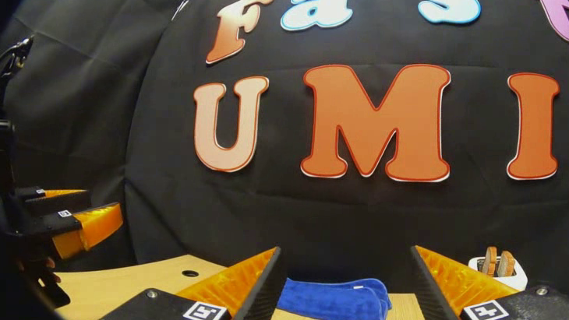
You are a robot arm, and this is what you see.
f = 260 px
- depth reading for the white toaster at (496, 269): 35 cm
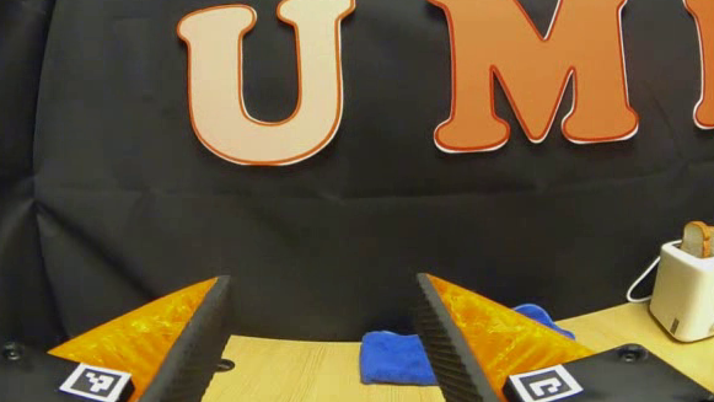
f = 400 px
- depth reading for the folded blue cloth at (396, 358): 60 cm
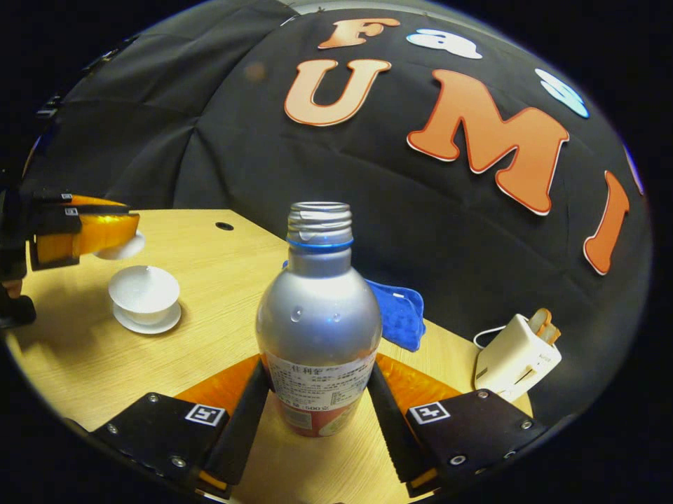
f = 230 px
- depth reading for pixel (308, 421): 10 cm
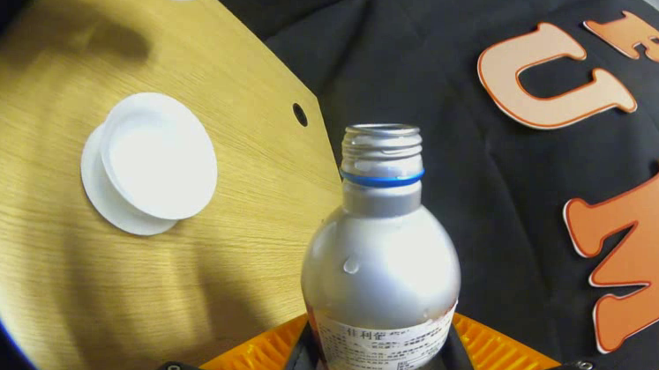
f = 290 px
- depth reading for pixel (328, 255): 9 cm
